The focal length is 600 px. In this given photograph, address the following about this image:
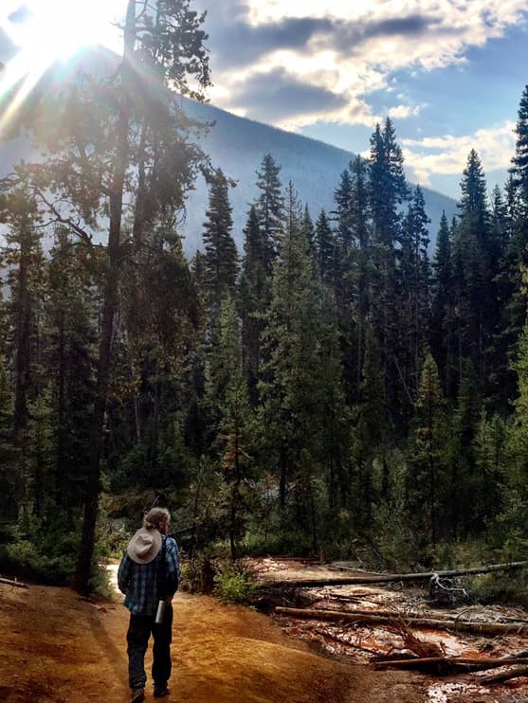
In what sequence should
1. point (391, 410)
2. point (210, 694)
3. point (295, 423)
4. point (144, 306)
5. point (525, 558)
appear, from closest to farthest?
point (210, 694) → point (144, 306) → point (525, 558) → point (295, 423) → point (391, 410)

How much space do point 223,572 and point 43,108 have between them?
13.5 metres

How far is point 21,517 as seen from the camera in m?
18.1

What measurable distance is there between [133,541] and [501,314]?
54752mm

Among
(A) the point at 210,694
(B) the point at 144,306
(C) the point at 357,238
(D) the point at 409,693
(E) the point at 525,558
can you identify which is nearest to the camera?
(A) the point at 210,694

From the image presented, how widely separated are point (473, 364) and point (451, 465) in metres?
27.4

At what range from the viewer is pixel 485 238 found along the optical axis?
64761 mm

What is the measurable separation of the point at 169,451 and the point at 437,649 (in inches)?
1315

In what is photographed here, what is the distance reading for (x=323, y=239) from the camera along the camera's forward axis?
7034 centimetres

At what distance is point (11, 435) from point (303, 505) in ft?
49.4

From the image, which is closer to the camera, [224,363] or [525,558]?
[525,558]

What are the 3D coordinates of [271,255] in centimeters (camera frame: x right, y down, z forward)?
(85, -1045, 6584)

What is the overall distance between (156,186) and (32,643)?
38.6ft

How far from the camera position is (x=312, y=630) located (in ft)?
47.5

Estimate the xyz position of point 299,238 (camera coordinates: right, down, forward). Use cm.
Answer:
(244, -781, 4173)

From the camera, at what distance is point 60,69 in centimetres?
1628

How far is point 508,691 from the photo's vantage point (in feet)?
32.6

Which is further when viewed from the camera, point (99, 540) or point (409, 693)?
point (99, 540)

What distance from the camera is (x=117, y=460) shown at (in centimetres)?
4991

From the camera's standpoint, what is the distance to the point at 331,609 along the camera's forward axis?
16032 millimetres

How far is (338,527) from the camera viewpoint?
29.8m

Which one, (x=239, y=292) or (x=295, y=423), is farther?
(x=239, y=292)

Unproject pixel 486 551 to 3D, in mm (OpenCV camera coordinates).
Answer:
(9130, 8225, 23979)
